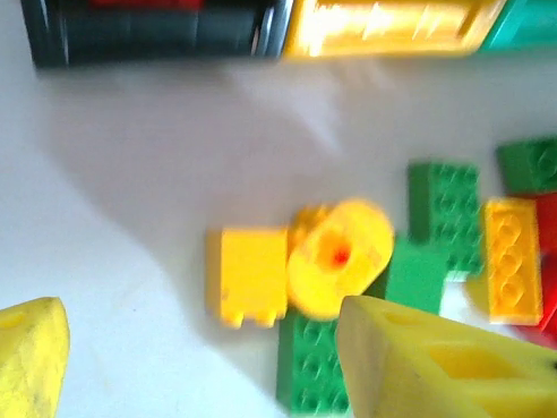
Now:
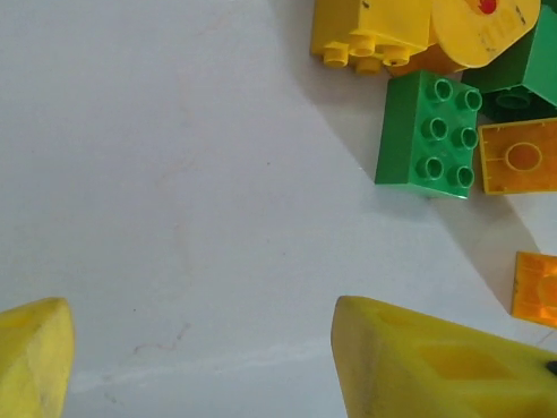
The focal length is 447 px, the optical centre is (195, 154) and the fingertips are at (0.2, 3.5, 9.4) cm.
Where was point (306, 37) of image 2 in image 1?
[200, 298]
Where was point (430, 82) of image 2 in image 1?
[301, 328]
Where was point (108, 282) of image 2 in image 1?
out of view
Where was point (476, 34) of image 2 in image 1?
[330, 288]
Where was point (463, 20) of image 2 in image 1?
[316, 280]
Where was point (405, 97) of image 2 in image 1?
[288, 337]
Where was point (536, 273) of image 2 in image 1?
out of view
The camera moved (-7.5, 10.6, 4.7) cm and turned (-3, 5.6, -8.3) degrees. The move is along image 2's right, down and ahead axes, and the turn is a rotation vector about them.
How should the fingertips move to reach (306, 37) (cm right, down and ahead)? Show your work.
Match in image 1: (200, 298)
Lens distortion: small
Without the rotation = (200, 298) rotated by (3, -5.6, 8.3) degrees = (138, 269)
Parallax in y = 269 - 37 = 232 px
Pixels from centre = 269 - 154 = 115 px
Depth = (focal length * move down - pixels from centre * move ahead) / parallax = (447 * 10.6 - 115 * 4.7) / 232 = (4738.2 - 540.5) / 232 = 4197.7 / 232 = 18.1 cm
Right of the camera = (x - centre x) * depth / focal length = (306 - 195) * 18.1 / 447 = 4.5 cm
Down from the camera = (y - centre y) * depth / focal length = (37 - 154) * 18.1 / 447 = -4.7 cm
From the fingertips = (right, down, depth) - fingertips = (4.5, -4.7, 18.1) - (0.2, 3.5, 9.4) = (4.3, -8.2, 8.7) cm
Between the fingers? no
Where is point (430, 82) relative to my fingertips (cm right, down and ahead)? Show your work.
Match in image 1: (301, 328)
Lens distortion: small
Without the rotation = (301, 328) rotated by (3, -5.6, 8.3) degrees = (231, 309)
Parallax in y = 309 - 82 = 227 px
Pixels from centre = 309 - 154 = 155 px
Depth = (focal length * move down - pixels from centre * move ahead) / parallax = (447 * 10.6 - 155 * 4.7) / 227 = (4738.2 - 728.5) / 227 = 4009.7 / 227 = 17.7 cm
Right of the camera = (x - centre x) * depth / focal length = (430 - 195) * 17.7 / 447 = 9.3 cm
Down from the camera = (y - centre y) * depth / focal length = (82 - 154) * 17.7 / 447 = -2.9 cm
From the fingertips = (right, down, depth) - fingertips = (9.3, -2.9, 17.7) - (0.2, 3.5, 9.4) = (9.1, -6.4, 8.3) cm
Between the fingers? no
